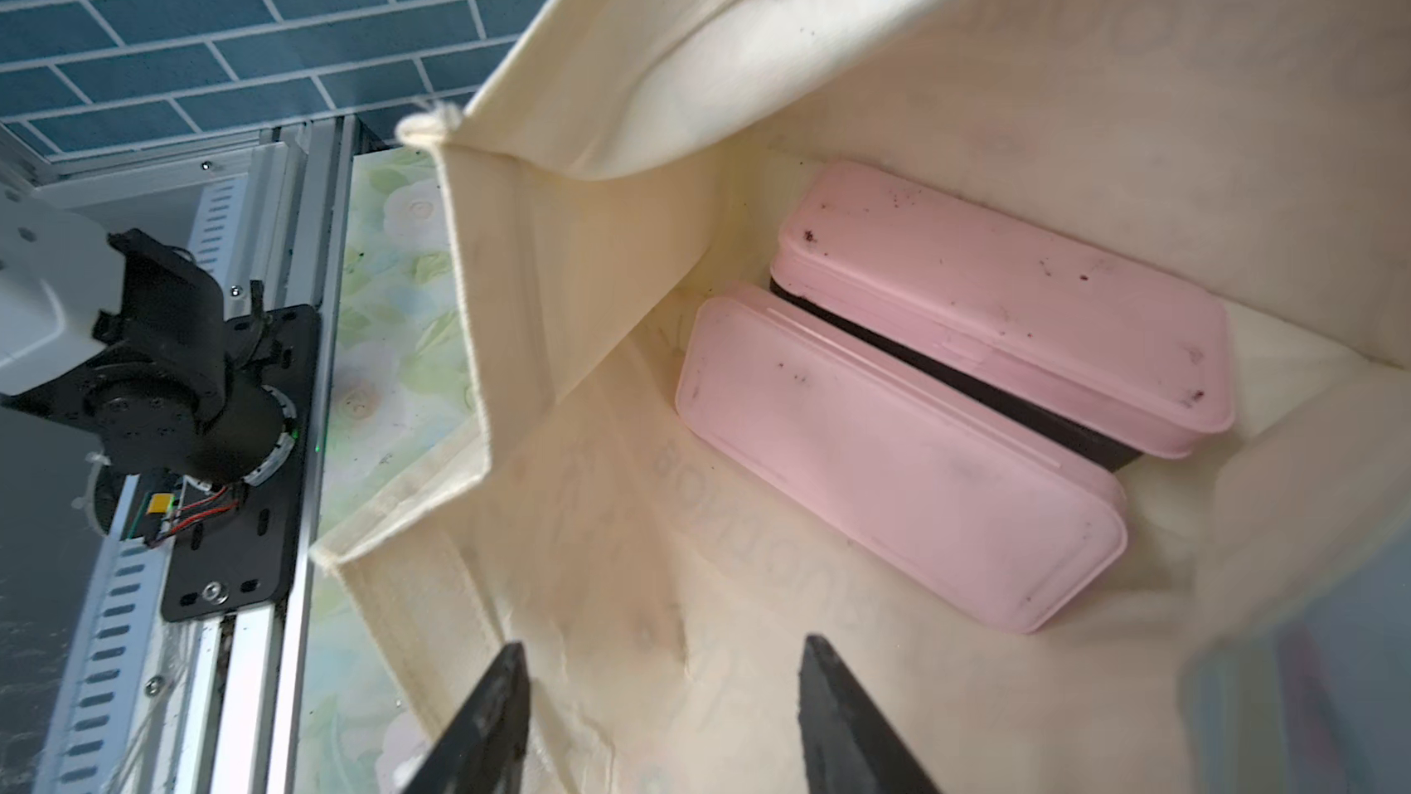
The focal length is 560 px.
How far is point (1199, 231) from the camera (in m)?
0.212
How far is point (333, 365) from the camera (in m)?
0.416
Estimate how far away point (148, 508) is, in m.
0.361
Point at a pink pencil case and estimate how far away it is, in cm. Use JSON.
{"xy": [981, 509], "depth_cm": 23.4}
